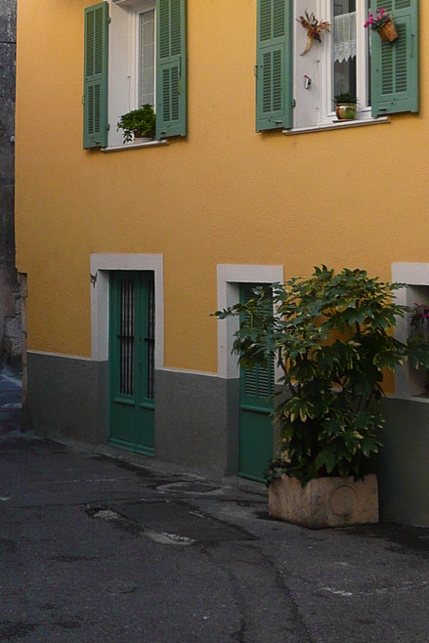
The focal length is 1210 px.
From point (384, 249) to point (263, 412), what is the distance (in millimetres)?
2296

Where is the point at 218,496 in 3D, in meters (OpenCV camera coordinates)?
(0.03, 1.53, 10.96)

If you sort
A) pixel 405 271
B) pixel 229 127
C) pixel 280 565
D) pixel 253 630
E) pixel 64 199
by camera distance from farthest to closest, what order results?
1. pixel 64 199
2. pixel 229 127
3. pixel 405 271
4. pixel 280 565
5. pixel 253 630

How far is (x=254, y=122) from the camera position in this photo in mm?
11329

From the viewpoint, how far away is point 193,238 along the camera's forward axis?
40.2ft

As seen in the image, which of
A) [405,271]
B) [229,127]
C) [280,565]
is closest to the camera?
[280,565]

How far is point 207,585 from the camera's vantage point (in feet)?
25.2

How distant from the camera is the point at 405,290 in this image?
9816mm

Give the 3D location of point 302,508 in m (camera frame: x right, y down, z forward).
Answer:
(0.67, 1.42, 9.58)

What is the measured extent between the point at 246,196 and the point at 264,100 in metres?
0.95

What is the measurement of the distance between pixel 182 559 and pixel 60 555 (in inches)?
33.8

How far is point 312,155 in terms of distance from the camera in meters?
10.6

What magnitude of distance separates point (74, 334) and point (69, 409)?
918 millimetres

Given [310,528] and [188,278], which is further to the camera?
[188,278]

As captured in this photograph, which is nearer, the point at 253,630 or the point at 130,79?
the point at 253,630

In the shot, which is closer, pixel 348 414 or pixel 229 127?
pixel 348 414

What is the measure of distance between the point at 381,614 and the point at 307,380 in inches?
103

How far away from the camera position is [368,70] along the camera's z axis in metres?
10.2

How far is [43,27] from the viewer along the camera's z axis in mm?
14972

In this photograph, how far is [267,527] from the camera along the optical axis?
375 inches

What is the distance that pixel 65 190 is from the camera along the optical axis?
14.5 metres

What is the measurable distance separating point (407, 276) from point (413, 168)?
855 millimetres

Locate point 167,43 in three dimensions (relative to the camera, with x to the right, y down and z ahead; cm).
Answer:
(-49, -292, 1248)
